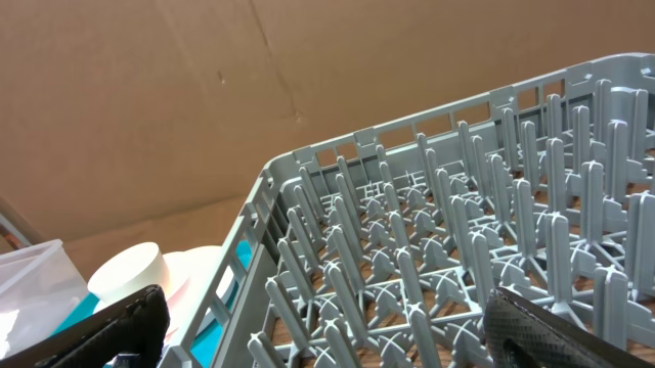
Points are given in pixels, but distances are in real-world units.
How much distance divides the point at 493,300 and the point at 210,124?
61.4cm

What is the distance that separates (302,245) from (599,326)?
0.263 metres

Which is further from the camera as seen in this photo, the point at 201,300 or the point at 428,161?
the point at 428,161

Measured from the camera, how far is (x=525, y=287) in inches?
10.12

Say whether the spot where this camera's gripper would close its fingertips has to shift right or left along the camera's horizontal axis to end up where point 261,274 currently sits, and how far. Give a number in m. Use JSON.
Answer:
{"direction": "left", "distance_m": 0.067}

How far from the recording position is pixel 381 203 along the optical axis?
452 millimetres

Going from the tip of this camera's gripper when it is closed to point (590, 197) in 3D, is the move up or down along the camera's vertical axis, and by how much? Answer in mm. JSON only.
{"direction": "up", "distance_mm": 22}

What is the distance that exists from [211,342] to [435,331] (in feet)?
0.757

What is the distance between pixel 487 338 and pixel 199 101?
0.614m

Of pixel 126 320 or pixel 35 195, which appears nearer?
pixel 126 320

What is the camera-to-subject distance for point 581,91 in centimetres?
42.3

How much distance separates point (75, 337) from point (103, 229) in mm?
894

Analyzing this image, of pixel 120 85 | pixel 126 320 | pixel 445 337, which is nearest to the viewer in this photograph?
pixel 126 320

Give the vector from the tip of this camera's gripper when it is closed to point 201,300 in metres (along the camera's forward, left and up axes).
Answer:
(0.160, 0.095, -0.056)

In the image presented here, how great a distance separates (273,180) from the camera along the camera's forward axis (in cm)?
48.2

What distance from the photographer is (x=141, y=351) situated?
83mm

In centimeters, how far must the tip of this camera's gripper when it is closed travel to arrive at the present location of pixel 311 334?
23.0

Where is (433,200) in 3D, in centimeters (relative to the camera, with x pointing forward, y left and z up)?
(43.2, -14.1, -2.4)

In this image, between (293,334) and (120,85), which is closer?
(293,334)

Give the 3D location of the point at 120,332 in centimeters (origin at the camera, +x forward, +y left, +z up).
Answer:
(7.4, 4.6, -3.4)

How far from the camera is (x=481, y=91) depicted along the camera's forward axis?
534mm

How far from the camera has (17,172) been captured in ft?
2.489

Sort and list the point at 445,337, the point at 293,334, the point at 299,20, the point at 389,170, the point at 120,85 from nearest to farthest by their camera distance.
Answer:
the point at 445,337 → the point at 293,334 → the point at 389,170 → the point at 299,20 → the point at 120,85

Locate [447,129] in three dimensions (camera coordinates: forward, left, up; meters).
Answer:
(0.519, -0.193, 0.084)

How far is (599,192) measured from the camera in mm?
265

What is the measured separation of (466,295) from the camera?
0.277m

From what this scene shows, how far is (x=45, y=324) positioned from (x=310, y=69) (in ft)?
1.756
